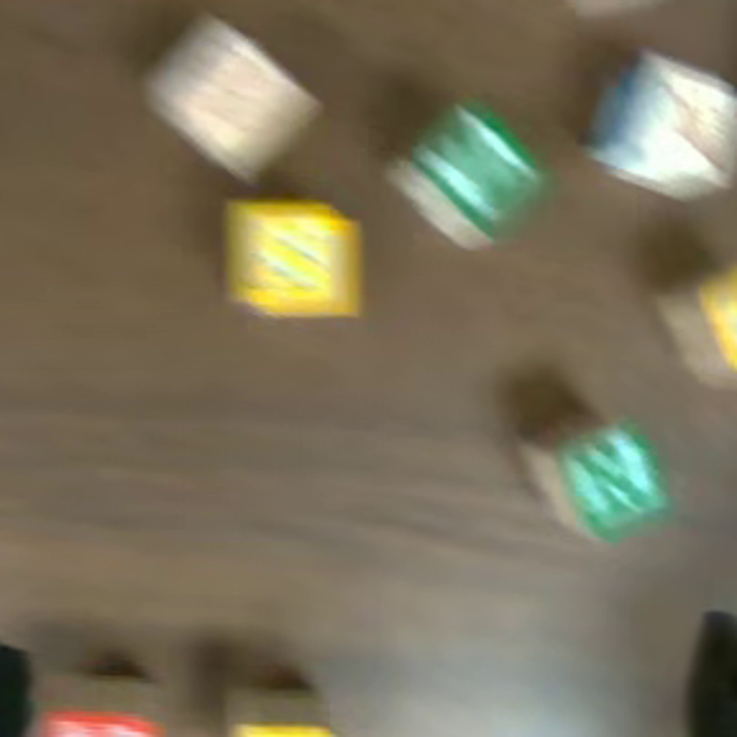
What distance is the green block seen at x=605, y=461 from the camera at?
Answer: ~11.1 in
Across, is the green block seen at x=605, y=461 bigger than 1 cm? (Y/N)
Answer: Y
